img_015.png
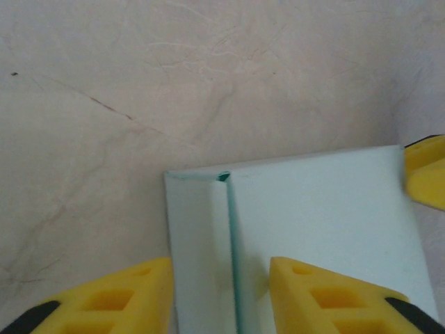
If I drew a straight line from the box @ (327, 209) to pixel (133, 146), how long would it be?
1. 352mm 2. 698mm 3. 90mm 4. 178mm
3
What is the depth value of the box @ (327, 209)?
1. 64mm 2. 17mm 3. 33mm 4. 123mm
4
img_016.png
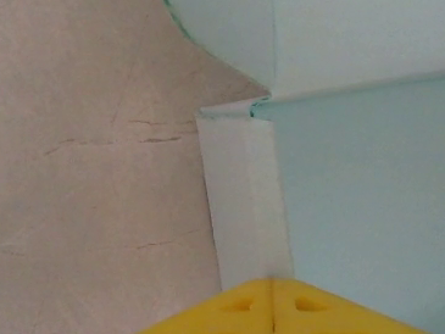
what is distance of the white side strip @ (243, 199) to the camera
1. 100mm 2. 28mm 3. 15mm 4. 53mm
1
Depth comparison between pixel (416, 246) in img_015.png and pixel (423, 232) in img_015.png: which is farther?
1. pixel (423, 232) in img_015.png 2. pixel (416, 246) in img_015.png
1
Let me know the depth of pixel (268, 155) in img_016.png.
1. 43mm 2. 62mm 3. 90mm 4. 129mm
3
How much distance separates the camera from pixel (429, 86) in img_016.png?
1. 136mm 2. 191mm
1
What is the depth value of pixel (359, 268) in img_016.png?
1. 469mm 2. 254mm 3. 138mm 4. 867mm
3
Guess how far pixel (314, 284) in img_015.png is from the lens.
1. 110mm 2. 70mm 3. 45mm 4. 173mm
2
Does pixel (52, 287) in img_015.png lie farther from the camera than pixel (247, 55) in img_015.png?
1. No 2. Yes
1
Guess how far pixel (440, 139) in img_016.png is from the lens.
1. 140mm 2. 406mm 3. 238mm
1
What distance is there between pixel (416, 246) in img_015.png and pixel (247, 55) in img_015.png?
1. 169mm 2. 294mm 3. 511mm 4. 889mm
1
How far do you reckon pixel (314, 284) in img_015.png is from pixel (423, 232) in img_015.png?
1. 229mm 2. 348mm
2
